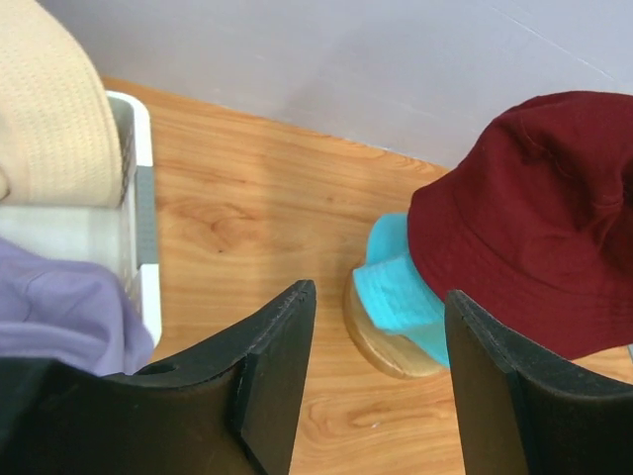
end effector tip to the wooden stand at (x=393, y=353) distance:
30.7 centimetres.
the dark red hat depth estimate:
27.9 centimetres.
hand lateral shift for the dark red hat:
Right 11.4 centimetres.
